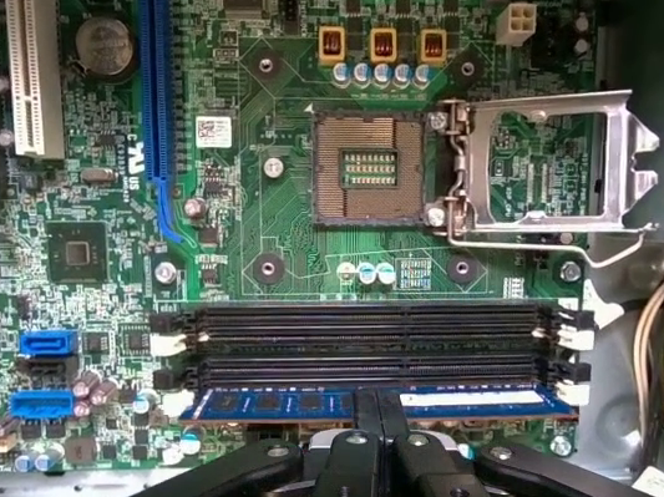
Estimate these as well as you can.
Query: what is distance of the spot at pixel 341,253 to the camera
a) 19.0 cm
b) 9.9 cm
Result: a
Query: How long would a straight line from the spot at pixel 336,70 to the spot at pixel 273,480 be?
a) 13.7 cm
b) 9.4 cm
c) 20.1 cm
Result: a
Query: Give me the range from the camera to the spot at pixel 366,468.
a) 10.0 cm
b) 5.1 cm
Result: a
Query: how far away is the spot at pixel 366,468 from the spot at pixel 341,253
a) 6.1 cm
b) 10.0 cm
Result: b
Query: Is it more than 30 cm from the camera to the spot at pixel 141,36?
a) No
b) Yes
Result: a
